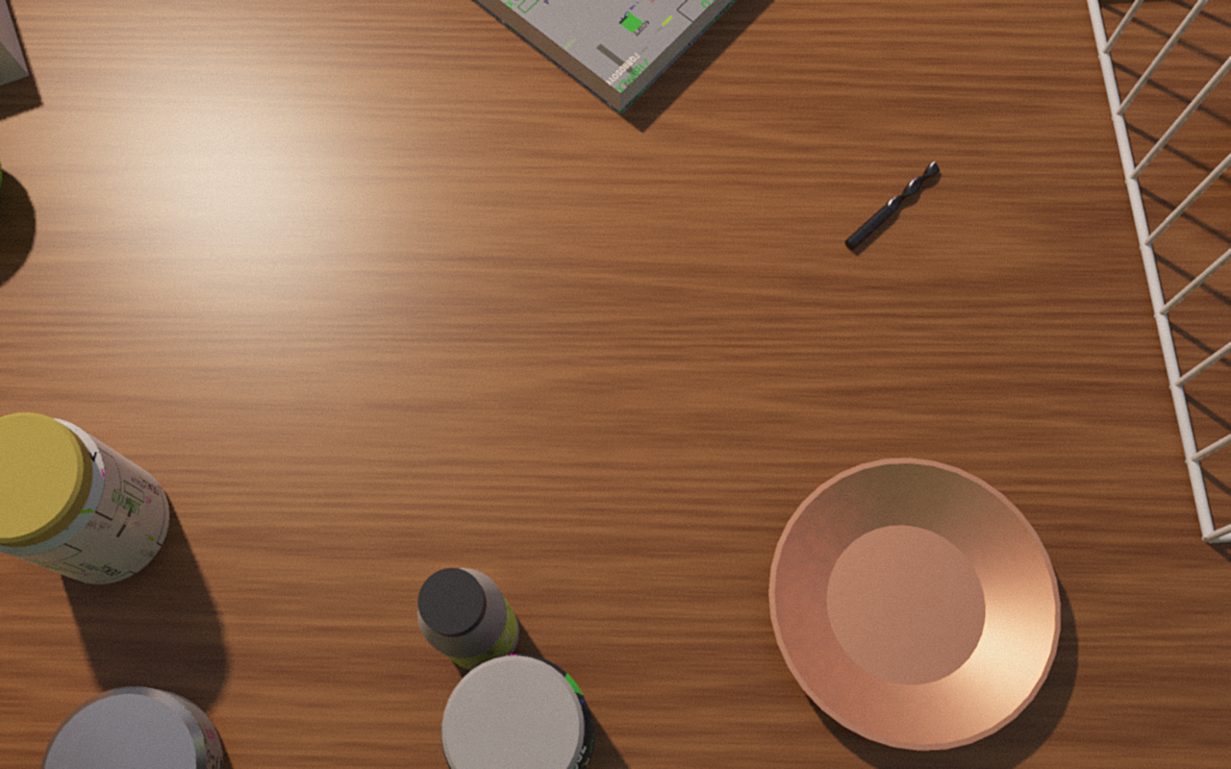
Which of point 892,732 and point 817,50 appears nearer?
point 892,732

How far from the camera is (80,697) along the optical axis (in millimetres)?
650

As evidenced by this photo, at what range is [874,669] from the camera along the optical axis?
649 millimetres

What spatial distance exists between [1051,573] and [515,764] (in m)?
0.313

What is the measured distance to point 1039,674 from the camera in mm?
630

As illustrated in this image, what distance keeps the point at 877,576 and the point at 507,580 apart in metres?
0.206

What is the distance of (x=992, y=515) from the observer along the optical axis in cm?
66.2

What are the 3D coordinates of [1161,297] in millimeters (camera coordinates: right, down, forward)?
(326, -52, 714)

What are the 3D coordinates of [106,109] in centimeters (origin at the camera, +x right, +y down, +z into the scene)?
(-32.5, -17.6, 76.4)

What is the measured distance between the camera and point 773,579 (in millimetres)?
645

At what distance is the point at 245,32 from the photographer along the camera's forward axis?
78.1 centimetres

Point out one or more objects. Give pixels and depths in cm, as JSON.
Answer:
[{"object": "jar", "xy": [75, 502], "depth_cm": 56.9}, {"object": "bottle", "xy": [466, 616], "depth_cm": 54.0}]

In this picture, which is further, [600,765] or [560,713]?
[600,765]

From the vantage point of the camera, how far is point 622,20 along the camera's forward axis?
0.753 m

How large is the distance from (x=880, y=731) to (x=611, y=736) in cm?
14.2

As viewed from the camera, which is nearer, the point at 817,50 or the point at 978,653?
the point at 978,653

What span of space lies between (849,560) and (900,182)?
24.3 centimetres

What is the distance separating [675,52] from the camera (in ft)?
2.524
